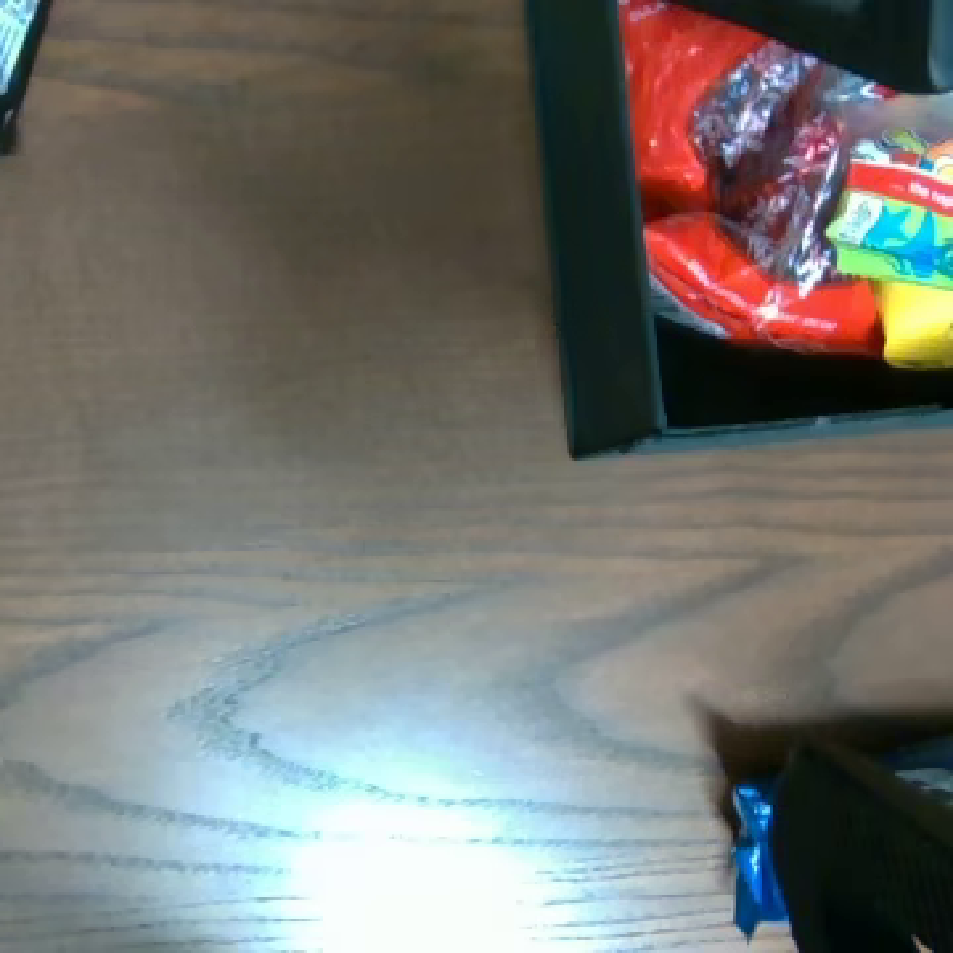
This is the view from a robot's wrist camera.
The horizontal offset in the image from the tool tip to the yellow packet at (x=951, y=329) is 174 millimeters right.
